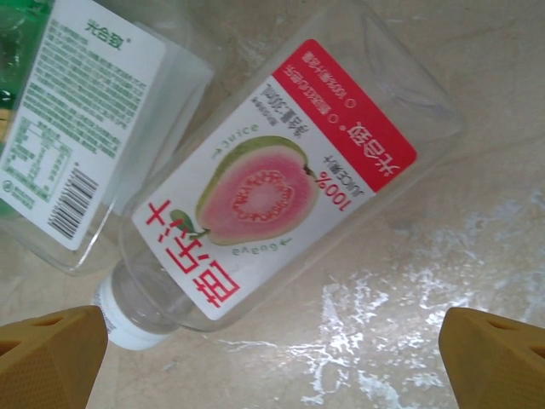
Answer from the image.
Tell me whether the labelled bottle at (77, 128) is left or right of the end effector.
Left.

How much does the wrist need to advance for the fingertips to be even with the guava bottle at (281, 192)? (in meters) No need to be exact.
About 0.03 m.

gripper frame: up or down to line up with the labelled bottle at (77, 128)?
Up.

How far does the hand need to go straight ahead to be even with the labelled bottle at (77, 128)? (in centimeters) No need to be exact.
About 6 cm.

